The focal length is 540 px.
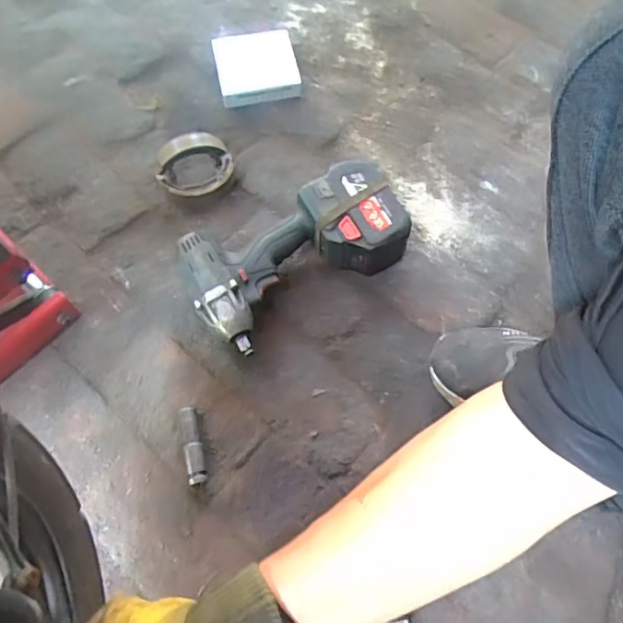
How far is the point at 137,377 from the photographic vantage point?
615 millimetres

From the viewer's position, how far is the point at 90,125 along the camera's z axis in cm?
76.0

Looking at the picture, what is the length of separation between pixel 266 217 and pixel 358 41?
369mm

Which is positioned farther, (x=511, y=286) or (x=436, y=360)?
(x=511, y=286)

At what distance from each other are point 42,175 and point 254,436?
1.509 feet

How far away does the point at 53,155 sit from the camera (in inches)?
29.23

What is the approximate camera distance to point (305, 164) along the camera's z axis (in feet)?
2.501

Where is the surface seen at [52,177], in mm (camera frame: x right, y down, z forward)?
(-346, -180, 728)

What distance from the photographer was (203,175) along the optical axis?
0.736 m

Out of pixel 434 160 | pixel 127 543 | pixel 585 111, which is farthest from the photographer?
pixel 434 160

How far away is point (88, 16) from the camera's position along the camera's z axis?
2.797ft

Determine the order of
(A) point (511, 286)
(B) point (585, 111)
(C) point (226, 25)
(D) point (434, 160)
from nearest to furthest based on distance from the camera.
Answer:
1. (B) point (585, 111)
2. (A) point (511, 286)
3. (D) point (434, 160)
4. (C) point (226, 25)

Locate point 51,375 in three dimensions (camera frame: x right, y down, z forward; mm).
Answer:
(-296, 73, 618)

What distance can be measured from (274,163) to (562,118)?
0.504 metres

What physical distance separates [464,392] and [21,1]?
922mm

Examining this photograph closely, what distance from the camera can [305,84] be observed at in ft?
2.646

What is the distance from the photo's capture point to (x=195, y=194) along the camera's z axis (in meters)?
0.704

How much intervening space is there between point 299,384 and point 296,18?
24.56 inches

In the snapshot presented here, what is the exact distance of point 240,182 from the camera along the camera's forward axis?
743 mm

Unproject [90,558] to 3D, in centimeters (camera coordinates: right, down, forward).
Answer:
(-17.8, 19.9, 43.8)

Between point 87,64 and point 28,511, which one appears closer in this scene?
point 28,511

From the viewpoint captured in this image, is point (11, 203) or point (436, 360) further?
point (11, 203)

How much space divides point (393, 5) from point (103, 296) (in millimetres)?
684
